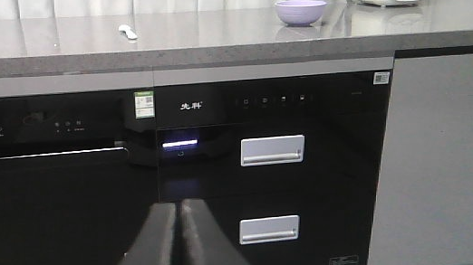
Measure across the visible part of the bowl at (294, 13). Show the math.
Real size: about 11.2 cm
Edges: (277, 13), (322, 13)
Size in the image = 322 - 277 = 45 px
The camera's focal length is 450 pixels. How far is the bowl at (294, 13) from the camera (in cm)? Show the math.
Depth = focal length * real size / size in the image = 450 * 11.2 / 45 = 112.0 cm
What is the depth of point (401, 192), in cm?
124.1
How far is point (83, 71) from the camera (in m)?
1.01
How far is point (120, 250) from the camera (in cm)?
119.2
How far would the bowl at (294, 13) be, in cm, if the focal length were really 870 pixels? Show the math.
Depth = focal length * real size / size in the image = 870 * 11.2 / 45 = 216.5 cm
